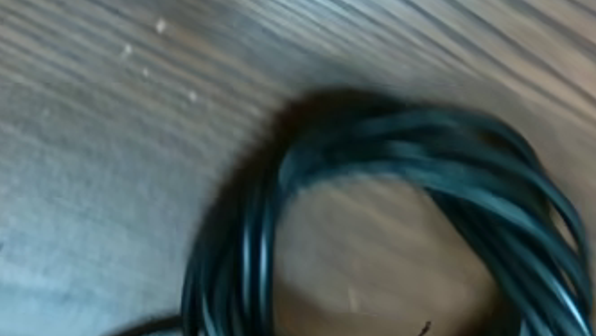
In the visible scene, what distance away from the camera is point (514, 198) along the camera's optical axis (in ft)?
0.538

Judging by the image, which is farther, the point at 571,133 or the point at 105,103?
the point at 571,133

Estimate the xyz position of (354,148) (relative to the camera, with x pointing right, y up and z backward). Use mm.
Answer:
(14, 5, -157)

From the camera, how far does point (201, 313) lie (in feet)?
0.547

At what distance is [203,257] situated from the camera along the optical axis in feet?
0.540

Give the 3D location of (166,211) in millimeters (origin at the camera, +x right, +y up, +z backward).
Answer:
(-37, -12, -161)

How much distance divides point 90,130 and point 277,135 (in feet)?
0.164

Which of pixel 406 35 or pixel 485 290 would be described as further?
pixel 485 290

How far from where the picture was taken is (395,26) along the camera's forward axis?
0.154 meters

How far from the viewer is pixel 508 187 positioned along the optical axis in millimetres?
164

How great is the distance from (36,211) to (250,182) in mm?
60

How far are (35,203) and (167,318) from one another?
0.171 feet

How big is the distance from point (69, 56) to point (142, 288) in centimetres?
7.0

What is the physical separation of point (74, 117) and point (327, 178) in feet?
0.229

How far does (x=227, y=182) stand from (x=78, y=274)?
0.052m

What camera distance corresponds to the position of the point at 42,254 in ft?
0.524

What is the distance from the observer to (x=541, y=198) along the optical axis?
0.170 meters

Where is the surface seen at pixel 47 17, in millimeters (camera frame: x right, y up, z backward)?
(-62, 37, -139)

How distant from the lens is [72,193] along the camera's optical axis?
0.155m

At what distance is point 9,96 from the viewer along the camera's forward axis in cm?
14.4
